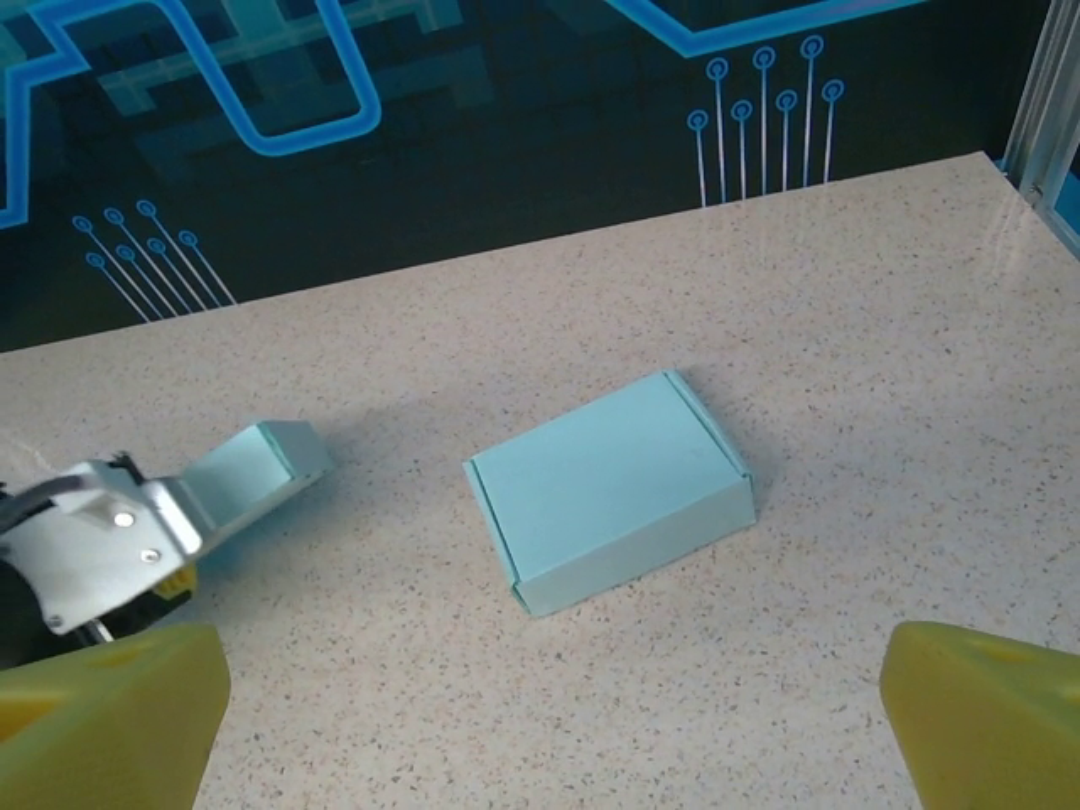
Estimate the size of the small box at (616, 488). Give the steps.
Real span ≈ 15.3 cm
Edge pixels: (495, 544), (726, 438)
Span in the image = √((726 - 495)² + (544 - 438)²) = 254 px
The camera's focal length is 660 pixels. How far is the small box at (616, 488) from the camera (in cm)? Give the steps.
Depth = focal length × real span / span in the image = 660 × 15.3 / 254 = 39.8 cm
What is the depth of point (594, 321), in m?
0.559
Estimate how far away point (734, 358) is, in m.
0.495
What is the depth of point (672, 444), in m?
0.406
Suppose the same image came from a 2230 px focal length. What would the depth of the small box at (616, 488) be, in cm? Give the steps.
Depth = focal length × real span / span in the image = 2230 × 15.3 / 254 = 134.3 cm
